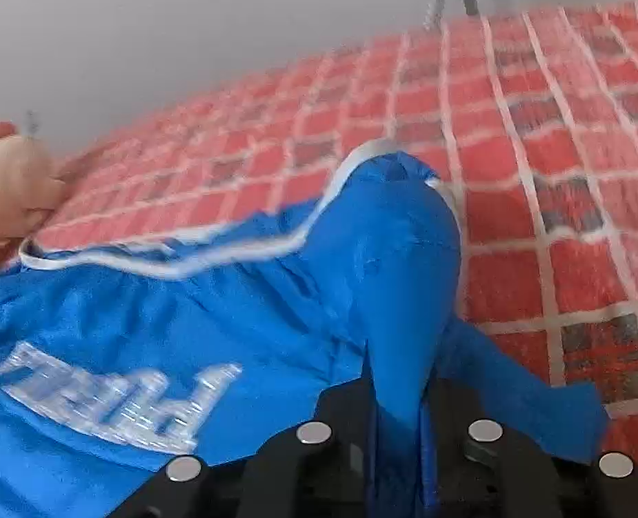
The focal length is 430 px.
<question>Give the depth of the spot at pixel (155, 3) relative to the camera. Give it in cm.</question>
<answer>approx. 81.4 cm</answer>
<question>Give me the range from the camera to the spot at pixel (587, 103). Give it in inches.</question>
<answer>approx. 10.0 in</answer>
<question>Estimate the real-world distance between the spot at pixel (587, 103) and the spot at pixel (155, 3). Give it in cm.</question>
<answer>approx. 94.8 cm</answer>
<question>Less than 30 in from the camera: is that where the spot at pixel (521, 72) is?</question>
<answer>yes</answer>
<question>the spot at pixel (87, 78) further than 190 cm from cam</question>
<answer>no</answer>
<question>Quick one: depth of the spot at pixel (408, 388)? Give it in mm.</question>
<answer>approx. 92 mm</answer>
